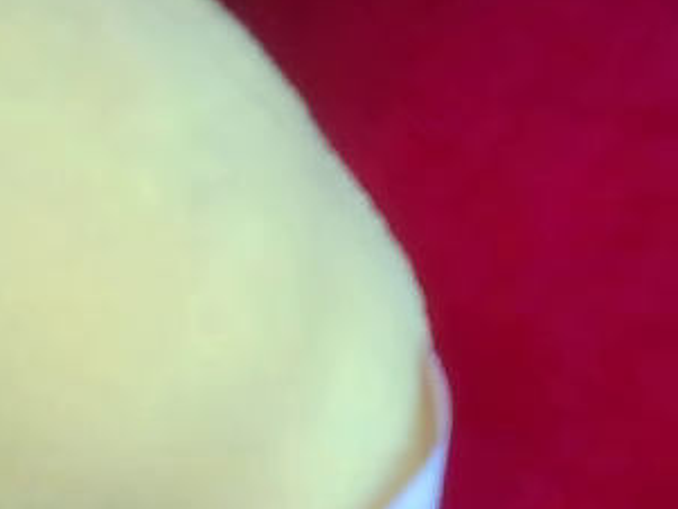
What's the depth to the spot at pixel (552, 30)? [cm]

~15.1 cm

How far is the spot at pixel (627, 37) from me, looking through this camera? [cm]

~15.2 cm

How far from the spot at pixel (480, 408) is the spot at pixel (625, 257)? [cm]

~2.6 cm

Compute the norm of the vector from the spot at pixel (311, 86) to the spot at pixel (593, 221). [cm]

~3.7 cm

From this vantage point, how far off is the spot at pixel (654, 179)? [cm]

~16.0 cm

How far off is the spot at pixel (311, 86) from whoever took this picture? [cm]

~15.1 cm

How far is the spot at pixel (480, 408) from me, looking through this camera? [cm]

~17.0 cm

